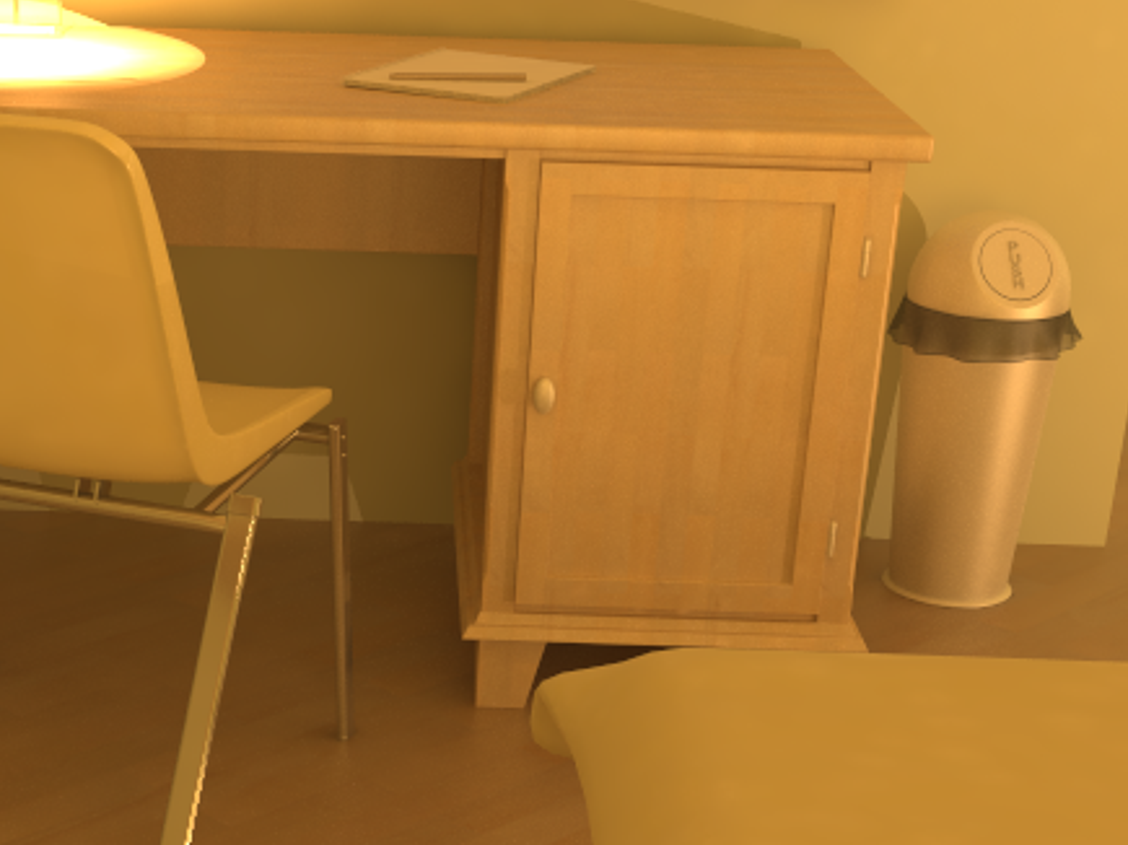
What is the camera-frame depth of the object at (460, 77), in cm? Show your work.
Opposite edges: (393, 78), (528, 78)
Physical span parallel to the image plane: about 16.3 cm
Apparent span = 528 - 393 = 135 px
Focal length: about 2300 px
Depth = focal length * physical span / apparent span = 2300 * 16.3 / 135 = 277.7 cm
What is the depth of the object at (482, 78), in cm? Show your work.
Opposite edges: (344, 81), (590, 65)
Physical span parallel to the image plane: about 30.3 cm
Apparent span = sqrt((590 - 344)^2 + (81 - 65)^2) = 247 px
Depth = focal length * physical span / apparent span = 2300 * 30.3 / 247 = 282.1 cm
